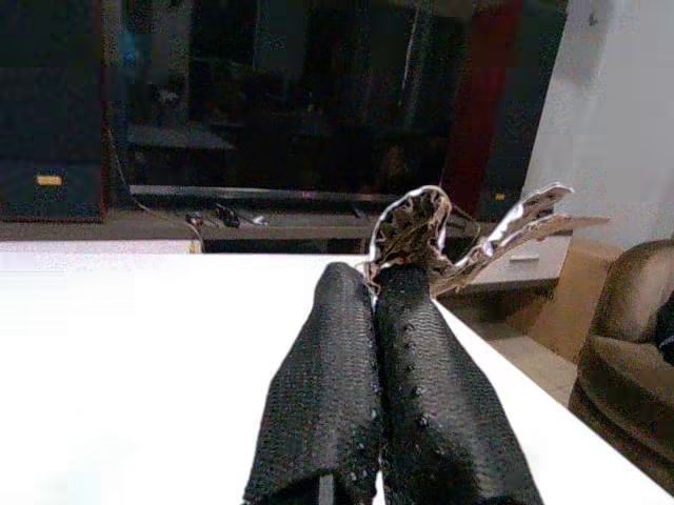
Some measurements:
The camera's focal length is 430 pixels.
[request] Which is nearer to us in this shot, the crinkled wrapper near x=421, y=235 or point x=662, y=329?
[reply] crinkled wrapper near x=421, y=235
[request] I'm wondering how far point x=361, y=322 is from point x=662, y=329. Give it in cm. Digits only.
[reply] 134.1
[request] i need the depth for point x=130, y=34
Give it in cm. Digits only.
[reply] 103.2
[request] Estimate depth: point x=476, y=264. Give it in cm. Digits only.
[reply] 10.6
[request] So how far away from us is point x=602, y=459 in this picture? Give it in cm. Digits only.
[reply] 35.6
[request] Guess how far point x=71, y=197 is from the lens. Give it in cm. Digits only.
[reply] 101.5
